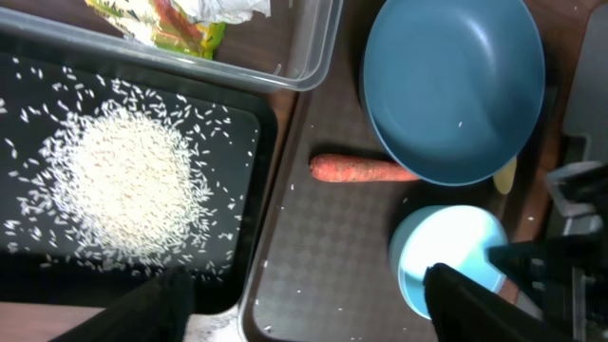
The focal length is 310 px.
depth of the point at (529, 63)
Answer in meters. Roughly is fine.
0.31 m.
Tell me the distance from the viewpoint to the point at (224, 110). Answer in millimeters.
282 mm.
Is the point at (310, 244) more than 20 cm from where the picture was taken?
Yes.
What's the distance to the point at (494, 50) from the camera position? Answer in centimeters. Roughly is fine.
33 cm.
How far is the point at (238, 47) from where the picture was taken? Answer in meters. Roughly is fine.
0.28 m.
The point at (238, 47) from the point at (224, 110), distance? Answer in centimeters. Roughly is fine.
6 cm.
